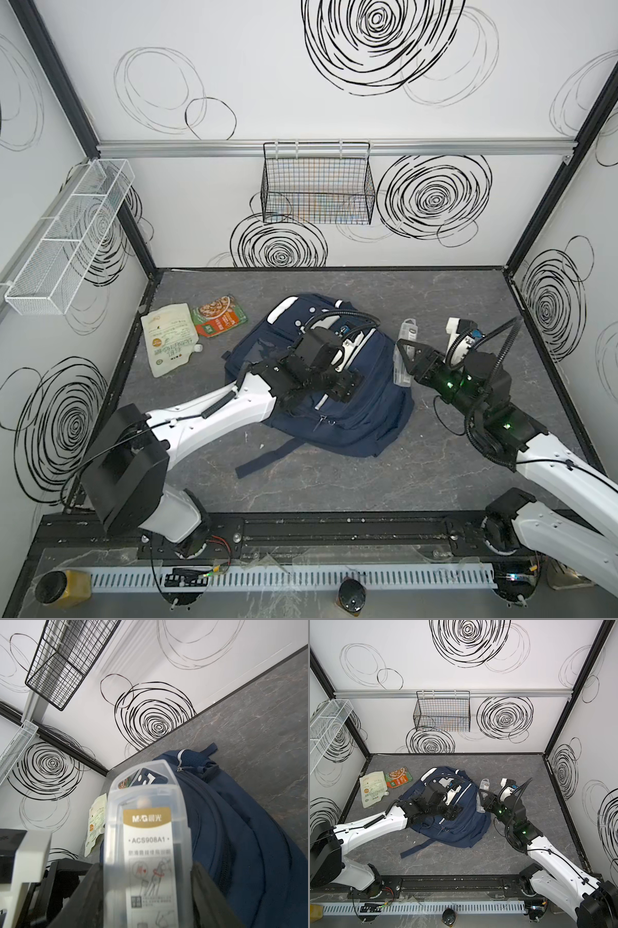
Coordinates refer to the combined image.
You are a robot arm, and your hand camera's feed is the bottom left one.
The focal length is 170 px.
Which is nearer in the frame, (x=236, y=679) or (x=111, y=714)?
(x=236, y=679)

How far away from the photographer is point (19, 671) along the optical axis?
56.3 centimetres

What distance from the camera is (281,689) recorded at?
0.36m

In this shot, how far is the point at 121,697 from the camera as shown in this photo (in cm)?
59.9

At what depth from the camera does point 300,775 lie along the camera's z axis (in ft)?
0.88

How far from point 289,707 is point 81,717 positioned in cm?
68.2

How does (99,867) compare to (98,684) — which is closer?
(99,867)

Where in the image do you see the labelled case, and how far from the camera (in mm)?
(145, 827), 81 mm

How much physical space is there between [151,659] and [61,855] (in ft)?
2.50

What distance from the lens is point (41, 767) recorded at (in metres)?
0.74

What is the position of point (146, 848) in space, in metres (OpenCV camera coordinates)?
(-0.003, 0.033, 0.080)

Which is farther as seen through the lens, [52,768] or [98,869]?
[52,768]

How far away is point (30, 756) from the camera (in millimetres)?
729

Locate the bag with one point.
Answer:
(252, 846)

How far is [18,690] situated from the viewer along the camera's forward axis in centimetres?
62.8

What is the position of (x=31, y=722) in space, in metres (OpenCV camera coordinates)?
(-0.527, -0.208, 0.714)

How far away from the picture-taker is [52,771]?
0.77 metres

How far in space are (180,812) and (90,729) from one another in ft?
2.49

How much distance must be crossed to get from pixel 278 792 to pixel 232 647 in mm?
346
